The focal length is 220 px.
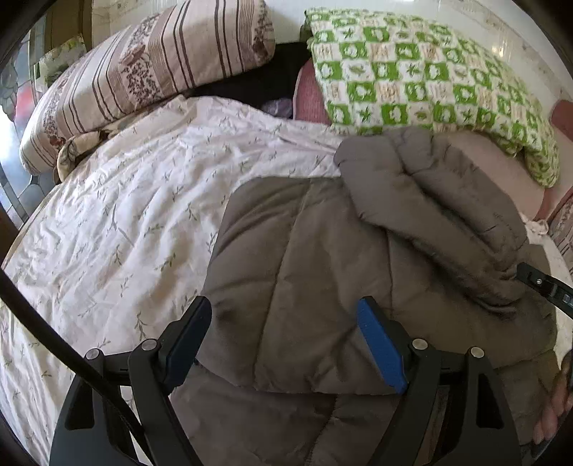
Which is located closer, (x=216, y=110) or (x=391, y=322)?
(x=391, y=322)

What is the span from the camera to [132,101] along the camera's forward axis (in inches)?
12.03

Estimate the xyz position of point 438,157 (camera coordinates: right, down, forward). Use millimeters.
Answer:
(156, -84, 173)

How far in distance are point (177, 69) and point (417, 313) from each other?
497 mm

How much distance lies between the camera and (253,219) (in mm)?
162

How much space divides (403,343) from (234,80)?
0.506m

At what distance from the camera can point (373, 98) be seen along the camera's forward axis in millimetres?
272

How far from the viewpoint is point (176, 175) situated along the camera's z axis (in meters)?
0.284

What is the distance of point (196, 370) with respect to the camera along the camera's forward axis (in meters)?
0.122

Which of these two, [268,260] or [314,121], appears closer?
[268,260]

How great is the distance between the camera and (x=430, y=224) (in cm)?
13.0

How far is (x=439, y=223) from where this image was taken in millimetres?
130

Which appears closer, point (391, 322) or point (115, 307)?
point (391, 322)

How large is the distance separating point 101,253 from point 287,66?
0.492m

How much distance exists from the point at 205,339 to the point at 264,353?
3.9cm

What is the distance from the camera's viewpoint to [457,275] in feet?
0.390

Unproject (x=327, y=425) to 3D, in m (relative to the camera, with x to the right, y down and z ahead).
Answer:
(0.027, 0.116, 0.101)

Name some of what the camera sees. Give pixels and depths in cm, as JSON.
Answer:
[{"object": "puffy grey jacket", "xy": [322, 258], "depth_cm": 13.6}]
